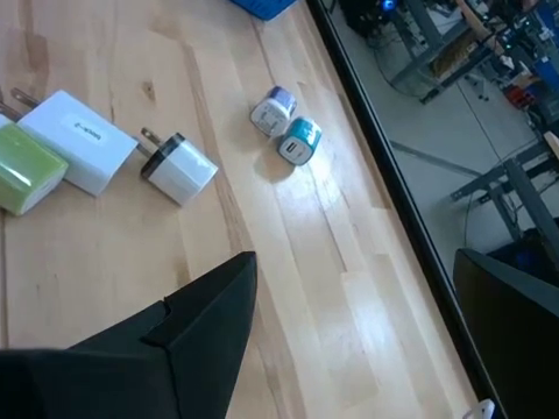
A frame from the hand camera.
To grab the white charger at [181, 170], should the gripper move toward the left or right side of the image?
Left.

Which direction, right or left, do you sweep the green charger at [12, 170] to get it closer to the gripper, as the camera sees it?
Right.

Where, right or left, would the green charger at [12, 170] be in a left-right mirrored copy of the picture?
Right.

